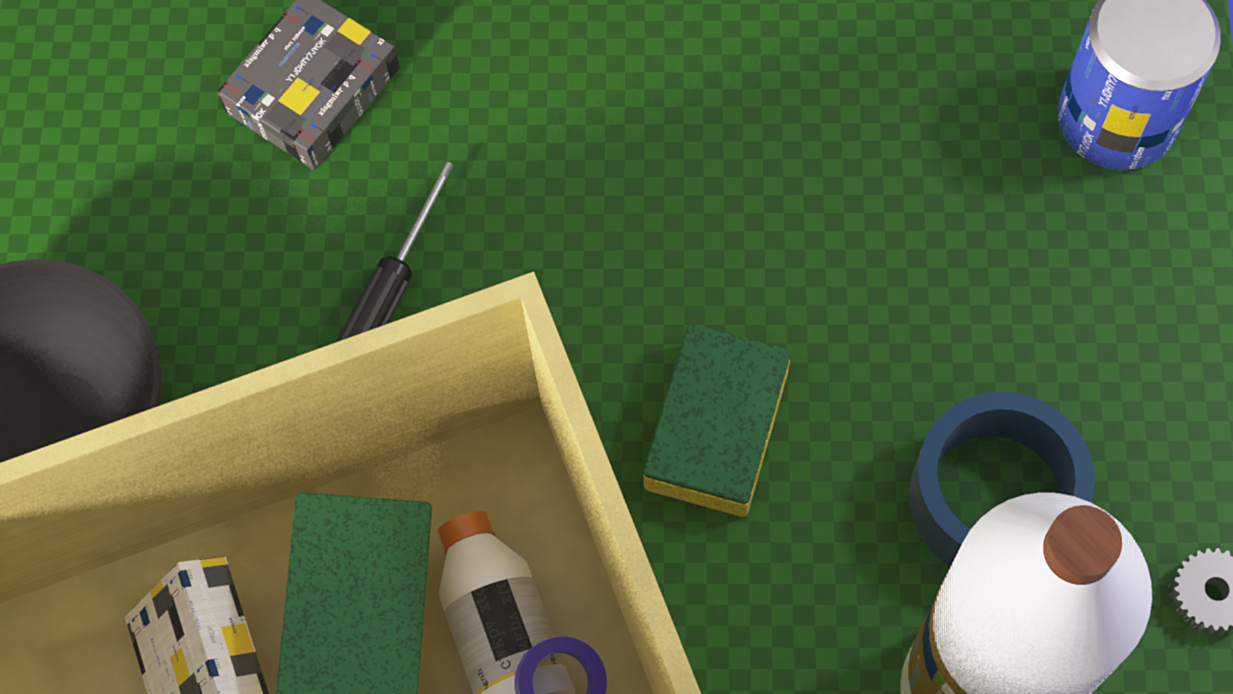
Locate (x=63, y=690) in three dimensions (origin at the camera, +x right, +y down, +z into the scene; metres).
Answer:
(-0.311, 0.193, 1.130)

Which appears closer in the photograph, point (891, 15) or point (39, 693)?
point (39, 693)

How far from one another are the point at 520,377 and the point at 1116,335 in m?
0.356

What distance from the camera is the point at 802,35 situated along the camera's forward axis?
1.269 metres

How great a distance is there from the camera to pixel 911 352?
1191 millimetres

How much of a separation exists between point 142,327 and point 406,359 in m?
0.193

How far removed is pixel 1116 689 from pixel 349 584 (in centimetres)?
42.7

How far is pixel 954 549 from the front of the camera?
111.4 centimetres

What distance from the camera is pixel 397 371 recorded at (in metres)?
1.055

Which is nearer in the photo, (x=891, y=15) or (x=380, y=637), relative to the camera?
(x=380, y=637)

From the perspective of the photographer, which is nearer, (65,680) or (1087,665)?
(1087,665)

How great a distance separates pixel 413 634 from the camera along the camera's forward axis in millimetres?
1056

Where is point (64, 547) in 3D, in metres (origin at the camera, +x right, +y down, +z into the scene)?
(-0.304, 0.110, 1.106)

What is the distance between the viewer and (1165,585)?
1136 mm

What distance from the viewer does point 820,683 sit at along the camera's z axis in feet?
3.681

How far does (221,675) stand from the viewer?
3.470 feet

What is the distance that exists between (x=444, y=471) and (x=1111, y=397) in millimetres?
392
